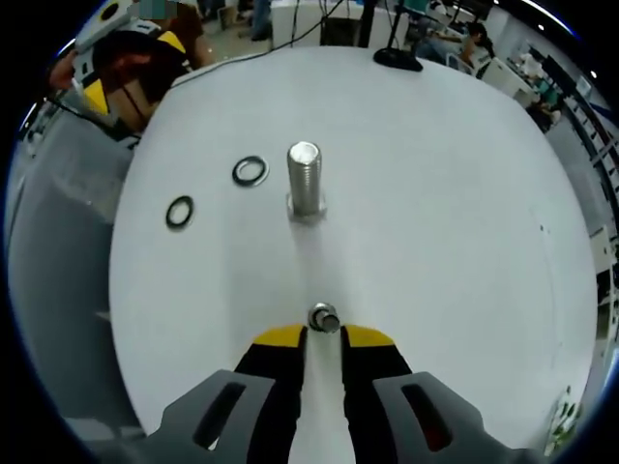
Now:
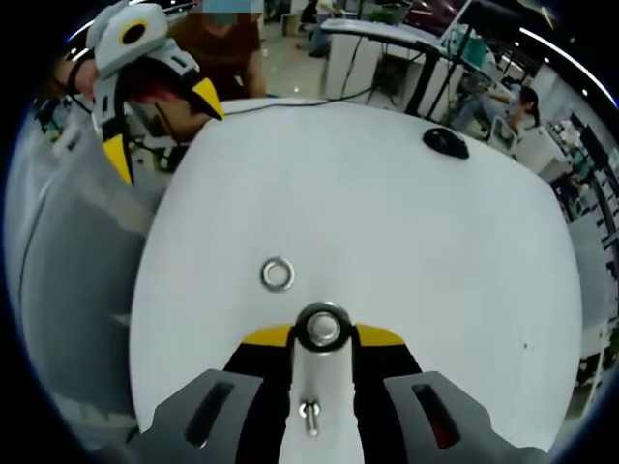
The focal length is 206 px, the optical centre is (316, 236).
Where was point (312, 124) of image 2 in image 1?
[265, 65]
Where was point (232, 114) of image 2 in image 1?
[188, 80]
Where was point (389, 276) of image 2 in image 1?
[372, 151]
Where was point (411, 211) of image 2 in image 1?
[377, 103]
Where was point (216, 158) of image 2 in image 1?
[178, 111]
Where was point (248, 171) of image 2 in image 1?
[209, 109]
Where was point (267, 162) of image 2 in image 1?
[227, 98]
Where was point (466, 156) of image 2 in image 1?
[420, 68]
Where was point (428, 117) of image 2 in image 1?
hidden
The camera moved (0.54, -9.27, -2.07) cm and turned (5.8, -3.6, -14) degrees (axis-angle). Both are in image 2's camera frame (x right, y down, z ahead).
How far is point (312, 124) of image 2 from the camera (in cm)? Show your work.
In image 1: (265, 65)
Lens distortion: too large to triangulate
Depth by eye ≈ 31.5 cm
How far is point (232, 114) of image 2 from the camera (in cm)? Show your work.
In image 1: (188, 80)
Lens distortion: too large to triangulate
Depth by eye ≈ 32.5 cm
